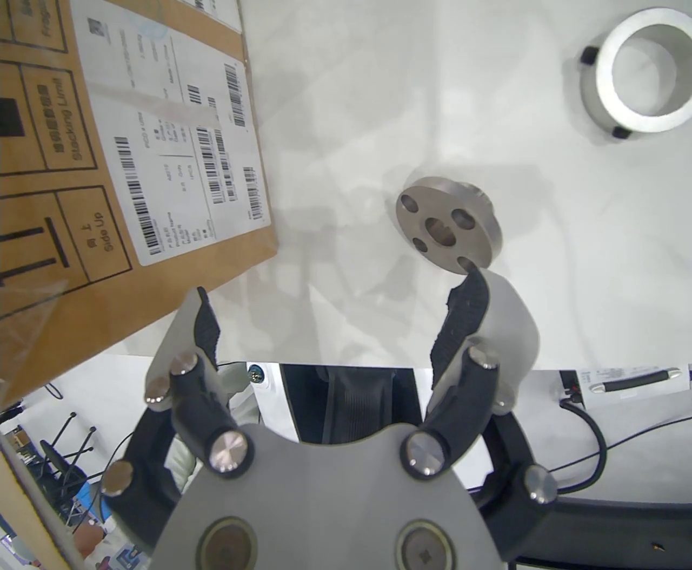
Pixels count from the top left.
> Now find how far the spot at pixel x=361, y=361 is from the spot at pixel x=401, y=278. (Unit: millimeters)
83 millimeters
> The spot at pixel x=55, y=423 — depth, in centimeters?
267.8 centimeters
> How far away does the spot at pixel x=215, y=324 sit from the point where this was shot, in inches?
4.1 inches
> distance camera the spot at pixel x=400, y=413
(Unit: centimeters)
52.8 centimeters
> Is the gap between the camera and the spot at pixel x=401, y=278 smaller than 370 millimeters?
yes
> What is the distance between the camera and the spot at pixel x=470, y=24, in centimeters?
11.0 centimeters
